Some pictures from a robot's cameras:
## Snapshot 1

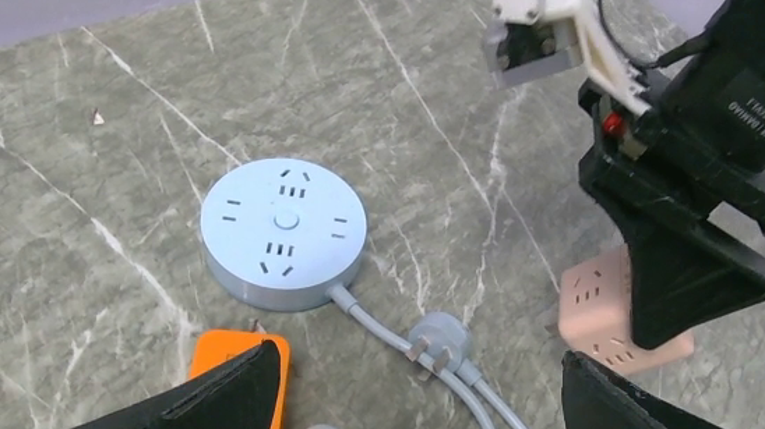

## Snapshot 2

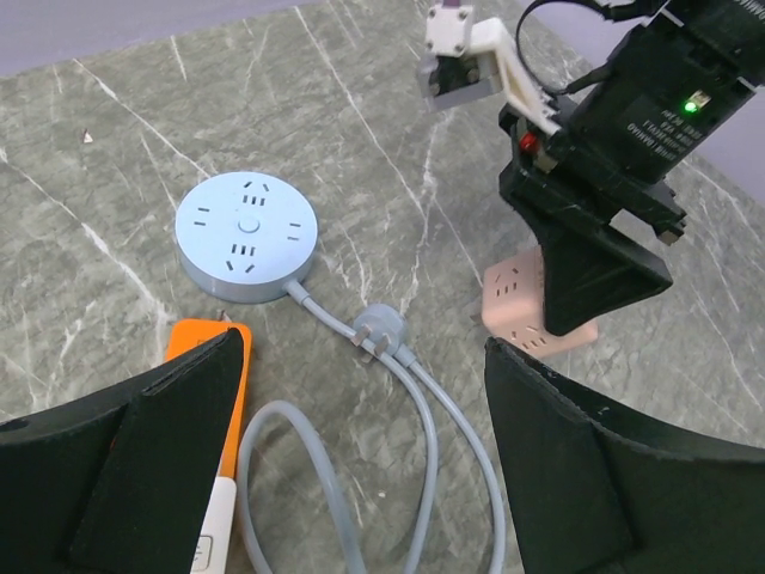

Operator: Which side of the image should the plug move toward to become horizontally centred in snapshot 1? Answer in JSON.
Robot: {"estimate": "left"}
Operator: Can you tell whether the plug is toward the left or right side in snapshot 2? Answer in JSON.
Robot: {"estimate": "right"}
